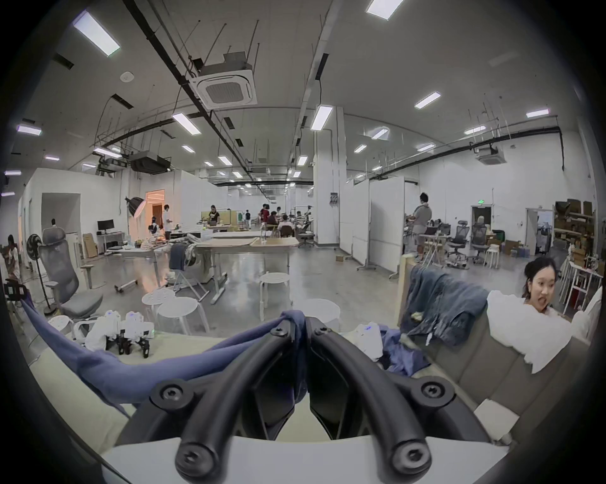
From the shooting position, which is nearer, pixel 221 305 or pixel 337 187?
pixel 221 305

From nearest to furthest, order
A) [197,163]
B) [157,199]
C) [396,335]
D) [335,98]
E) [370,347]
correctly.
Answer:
1. [370,347]
2. [396,335]
3. [335,98]
4. [157,199]
5. [197,163]

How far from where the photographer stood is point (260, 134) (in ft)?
21.098

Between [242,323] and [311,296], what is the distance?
101.9 centimetres

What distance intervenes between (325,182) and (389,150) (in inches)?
158.96

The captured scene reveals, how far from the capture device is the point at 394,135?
241.32 inches

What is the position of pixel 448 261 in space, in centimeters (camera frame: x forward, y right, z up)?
(372.5, 386.5, -49.5)

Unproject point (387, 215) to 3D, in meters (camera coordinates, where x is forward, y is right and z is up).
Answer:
(3.067, 1.556, 0.496)

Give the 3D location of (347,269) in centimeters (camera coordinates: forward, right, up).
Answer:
(352.9, 90.3, -55.0)

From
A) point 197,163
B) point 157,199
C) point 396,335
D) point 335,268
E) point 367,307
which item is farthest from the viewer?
point 197,163

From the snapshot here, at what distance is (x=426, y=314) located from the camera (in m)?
0.547

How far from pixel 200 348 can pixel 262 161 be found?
8.132 meters

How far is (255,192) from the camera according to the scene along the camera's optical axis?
7.017 m

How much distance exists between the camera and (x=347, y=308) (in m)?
1.982

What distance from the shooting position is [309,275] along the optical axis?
3.214 m

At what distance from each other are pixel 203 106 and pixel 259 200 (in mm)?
4373

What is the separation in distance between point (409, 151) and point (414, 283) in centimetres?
865.3

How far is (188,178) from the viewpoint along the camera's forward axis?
18.770ft

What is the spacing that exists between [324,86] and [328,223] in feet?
14.533

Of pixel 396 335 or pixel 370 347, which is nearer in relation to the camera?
pixel 370 347

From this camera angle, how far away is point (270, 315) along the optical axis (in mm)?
1867

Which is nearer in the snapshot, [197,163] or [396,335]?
[396,335]

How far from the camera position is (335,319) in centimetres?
101.3
